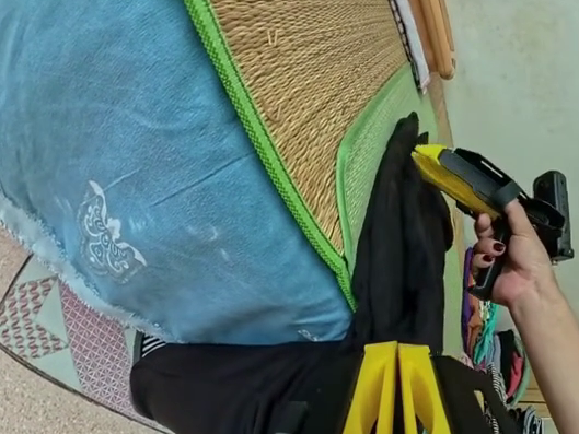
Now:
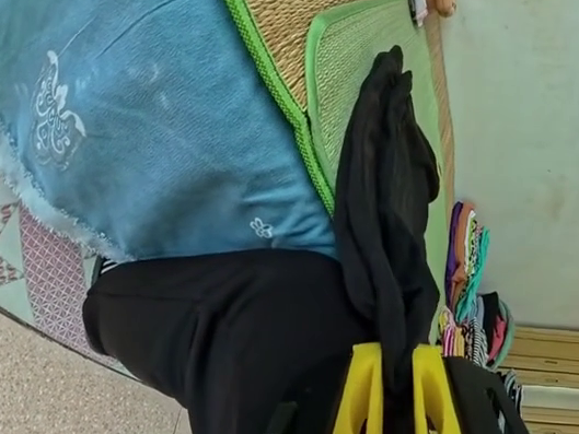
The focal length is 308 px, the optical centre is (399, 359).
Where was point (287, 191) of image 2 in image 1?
[330, 315]
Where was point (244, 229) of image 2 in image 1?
[292, 334]
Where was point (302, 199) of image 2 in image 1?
[342, 320]
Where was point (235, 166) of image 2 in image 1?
[289, 303]
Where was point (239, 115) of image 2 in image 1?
[290, 267]
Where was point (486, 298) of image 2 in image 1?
[502, 337]
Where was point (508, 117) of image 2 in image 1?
[511, 165]
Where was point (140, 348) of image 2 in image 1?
[205, 433]
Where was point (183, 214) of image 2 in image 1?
[238, 325]
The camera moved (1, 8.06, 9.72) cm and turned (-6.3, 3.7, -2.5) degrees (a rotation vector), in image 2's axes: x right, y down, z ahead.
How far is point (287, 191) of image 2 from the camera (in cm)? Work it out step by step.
Same point in image 1: (330, 315)
Lens distortion: too large to triangulate
Depth by eye: about 30.9 cm
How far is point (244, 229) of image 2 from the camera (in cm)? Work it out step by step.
Same point in image 1: (292, 334)
Lens distortion: too large to triangulate
Depth by eye: about 36.7 cm
